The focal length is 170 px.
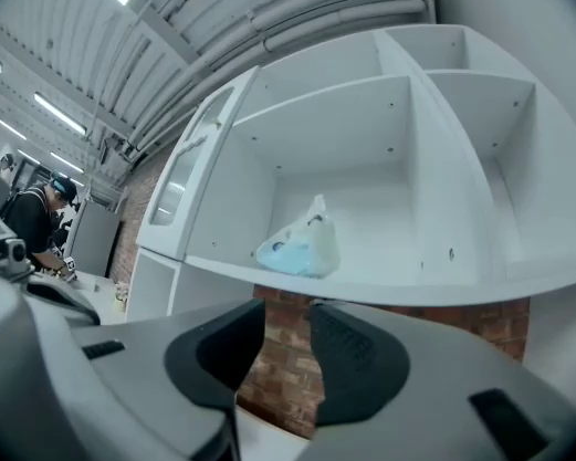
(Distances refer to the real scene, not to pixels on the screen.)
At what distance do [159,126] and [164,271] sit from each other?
1.868 meters

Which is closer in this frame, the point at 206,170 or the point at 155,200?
the point at 206,170

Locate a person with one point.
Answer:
[41, 222]

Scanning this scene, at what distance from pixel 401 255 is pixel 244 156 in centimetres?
44.1

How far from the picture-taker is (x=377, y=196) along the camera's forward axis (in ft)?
1.251

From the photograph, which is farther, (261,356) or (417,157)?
(261,356)

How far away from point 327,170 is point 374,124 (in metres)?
0.194

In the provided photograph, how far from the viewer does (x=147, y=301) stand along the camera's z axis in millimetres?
396

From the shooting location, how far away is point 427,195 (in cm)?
22.7

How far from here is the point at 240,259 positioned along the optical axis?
0.392 metres

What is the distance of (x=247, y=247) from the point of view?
1.360 feet

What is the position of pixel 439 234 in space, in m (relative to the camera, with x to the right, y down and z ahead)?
(0.214, 0.010, 0.190)

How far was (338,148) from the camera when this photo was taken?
1.210 ft

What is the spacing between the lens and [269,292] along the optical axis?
0.512 meters

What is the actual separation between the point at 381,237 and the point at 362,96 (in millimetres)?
292

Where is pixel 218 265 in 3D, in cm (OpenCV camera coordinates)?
(-9.8, 5.1, 22.4)

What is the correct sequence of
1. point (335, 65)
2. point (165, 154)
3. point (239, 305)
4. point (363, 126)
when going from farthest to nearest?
point (165, 154) → point (335, 65) → point (363, 126) → point (239, 305)

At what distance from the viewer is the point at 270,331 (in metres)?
0.471
